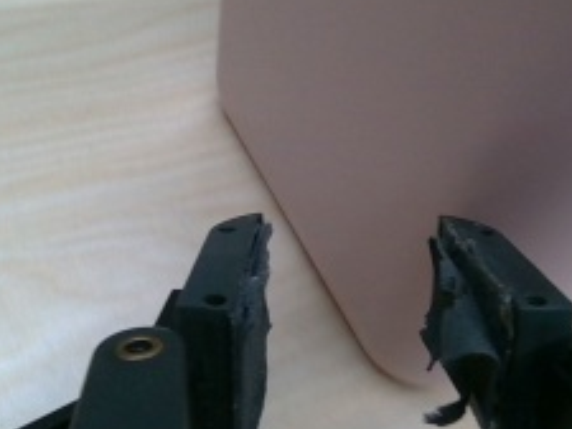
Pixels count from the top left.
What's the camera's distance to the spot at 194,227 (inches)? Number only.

7.1

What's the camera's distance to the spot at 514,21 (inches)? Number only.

3.1

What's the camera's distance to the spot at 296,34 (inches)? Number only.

6.1

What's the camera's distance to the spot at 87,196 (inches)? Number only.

7.2

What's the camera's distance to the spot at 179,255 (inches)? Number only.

6.8

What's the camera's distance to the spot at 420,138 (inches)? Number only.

4.1

